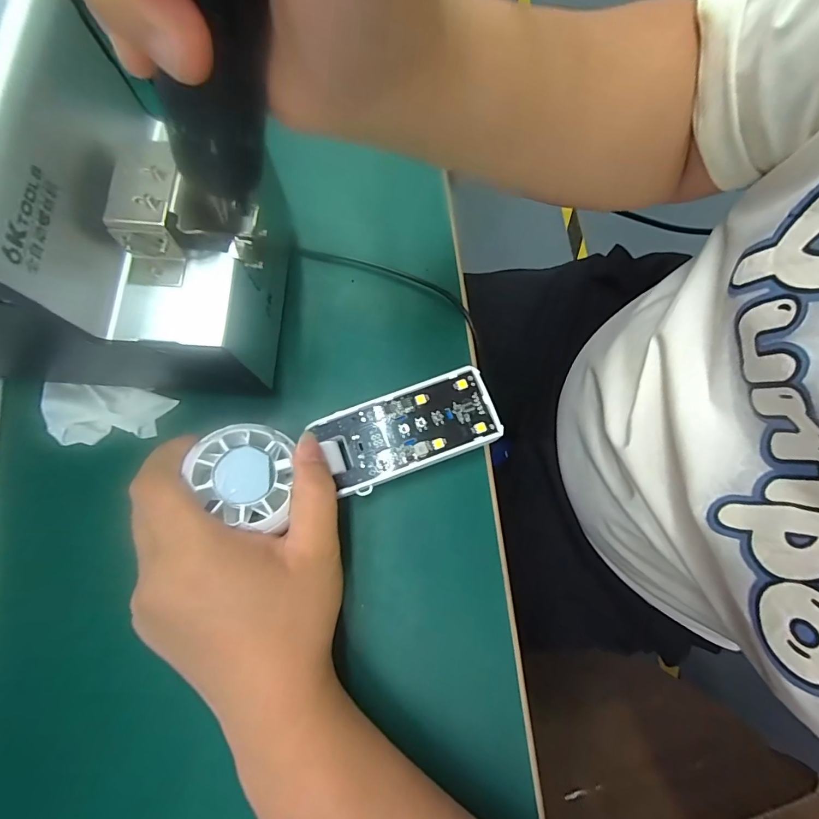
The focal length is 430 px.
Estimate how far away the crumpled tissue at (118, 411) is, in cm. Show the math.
Opposite edges: (41, 396), (177, 405)
Physical span: about 8.3 cm
Span in pixels = sqrt((177 - 41)^2 + (405 - 396)^2) = 136 px
Depth = focal length * physical span / span in pixels = 430 * 8.3 / 136 = 26.2 cm
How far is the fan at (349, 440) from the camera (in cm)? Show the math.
Opposite edges: (194, 493), (498, 416)
Physical span: about 16.9 cm
Span in pixels = sqrt((498 - 194)^2 + (493 - 416)^2) = 314 px
Depth = focal length * physical span / span in pixels = 430 * 16.9 / 314 = 23.1 cm
